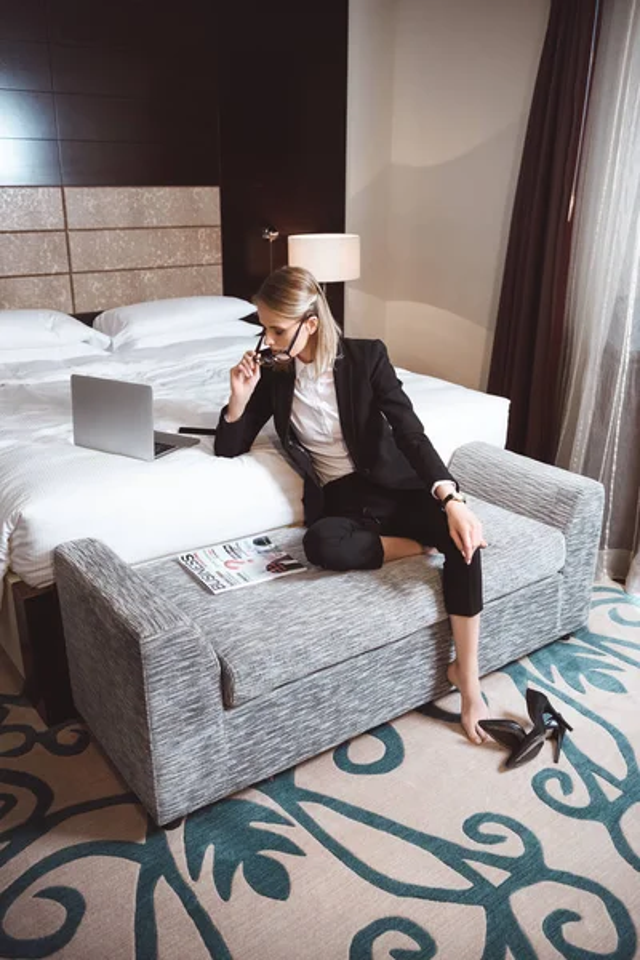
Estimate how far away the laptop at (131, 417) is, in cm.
212.7
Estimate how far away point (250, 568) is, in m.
1.967
